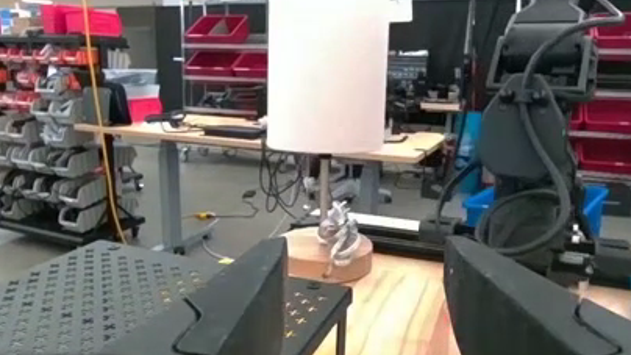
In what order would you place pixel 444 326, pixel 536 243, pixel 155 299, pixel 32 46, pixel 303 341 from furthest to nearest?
1. pixel 32 46
2. pixel 444 326
3. pixel 536 243
4. pixel 155 299
5. pixel 303 341

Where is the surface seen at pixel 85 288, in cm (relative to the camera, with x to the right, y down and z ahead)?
(-15.1, 7.3, 33.2)

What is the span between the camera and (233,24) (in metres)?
4.88

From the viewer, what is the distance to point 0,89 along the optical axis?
3.00 metres

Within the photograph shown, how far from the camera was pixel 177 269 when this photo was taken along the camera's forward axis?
14.24 inches

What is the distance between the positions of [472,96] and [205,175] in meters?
2.39

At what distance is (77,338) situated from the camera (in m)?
0.27

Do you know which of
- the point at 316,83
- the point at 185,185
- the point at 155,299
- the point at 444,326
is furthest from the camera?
the point at 185,185

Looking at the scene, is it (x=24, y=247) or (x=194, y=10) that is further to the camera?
(x=194, y=10)

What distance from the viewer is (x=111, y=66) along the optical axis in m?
2.75

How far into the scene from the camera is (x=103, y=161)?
2823mm

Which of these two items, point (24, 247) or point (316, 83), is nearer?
point (316, 83)

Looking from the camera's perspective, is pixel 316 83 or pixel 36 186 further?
pixel 36 186

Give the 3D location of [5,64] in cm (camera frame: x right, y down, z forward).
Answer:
(-180.1, -65.4, 293.5)

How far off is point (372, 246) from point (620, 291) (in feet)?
1.10

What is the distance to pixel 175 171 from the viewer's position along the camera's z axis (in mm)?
2852

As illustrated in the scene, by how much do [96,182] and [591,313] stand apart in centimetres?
308.5

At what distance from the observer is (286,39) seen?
24.23 inches

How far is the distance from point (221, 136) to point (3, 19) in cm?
168.7

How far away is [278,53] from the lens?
0.63 metres

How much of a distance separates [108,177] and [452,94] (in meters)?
2.54

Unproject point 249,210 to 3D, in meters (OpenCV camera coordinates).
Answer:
(-0.471, 0.233, 3.613)

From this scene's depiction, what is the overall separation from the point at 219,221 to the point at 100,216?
76.1 centimetres
